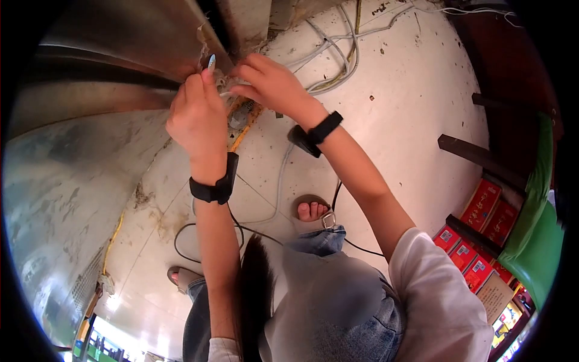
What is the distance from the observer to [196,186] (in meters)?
0.226

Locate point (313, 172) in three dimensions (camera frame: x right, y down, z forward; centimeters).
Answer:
(6.7, -2.6, 44.3)

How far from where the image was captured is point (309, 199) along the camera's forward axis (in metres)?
0.445

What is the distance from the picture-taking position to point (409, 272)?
6.46 inches

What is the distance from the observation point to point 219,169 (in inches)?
8.87

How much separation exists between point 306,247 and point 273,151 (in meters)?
0.220

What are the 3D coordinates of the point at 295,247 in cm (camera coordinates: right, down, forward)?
(2.0, 13.3, 37.3)

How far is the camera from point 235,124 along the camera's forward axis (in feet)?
1.057

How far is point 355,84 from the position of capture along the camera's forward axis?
37.9 centimetres

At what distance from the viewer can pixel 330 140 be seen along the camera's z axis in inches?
10.77

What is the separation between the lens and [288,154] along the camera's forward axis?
417 millimetres

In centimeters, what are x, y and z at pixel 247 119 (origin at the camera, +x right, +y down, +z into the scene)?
(-7.5, -12.4, 34.5)

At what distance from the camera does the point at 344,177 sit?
0.297 metres
